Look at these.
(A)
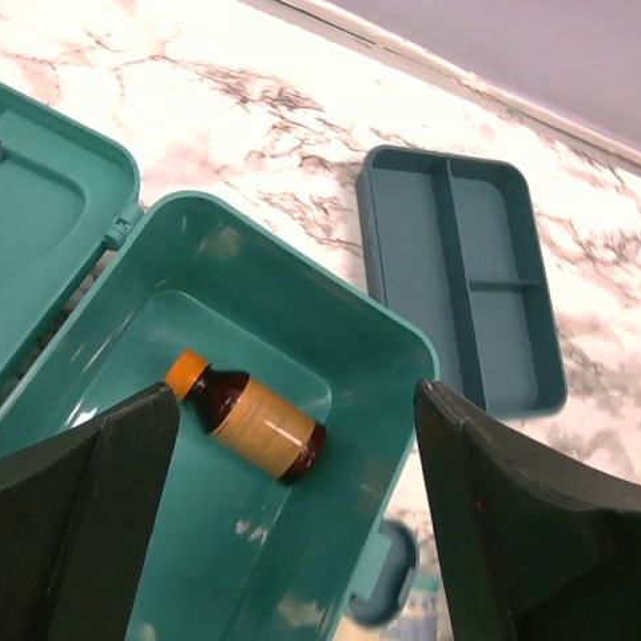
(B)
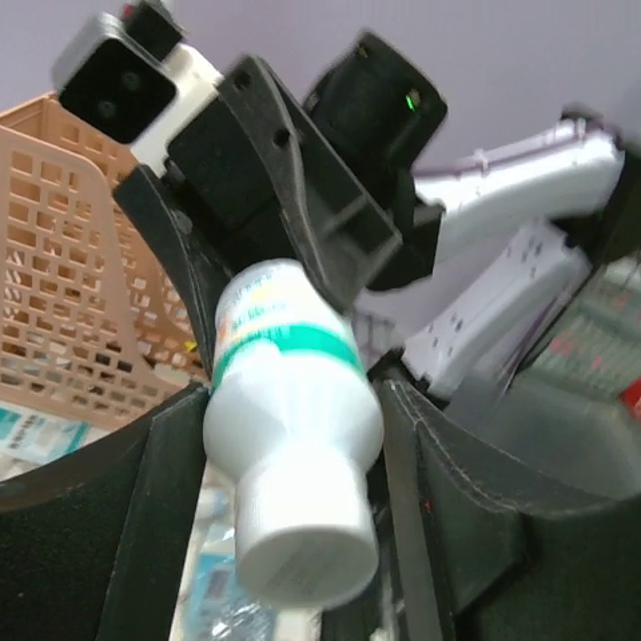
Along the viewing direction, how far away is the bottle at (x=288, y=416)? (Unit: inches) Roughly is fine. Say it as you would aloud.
five inches

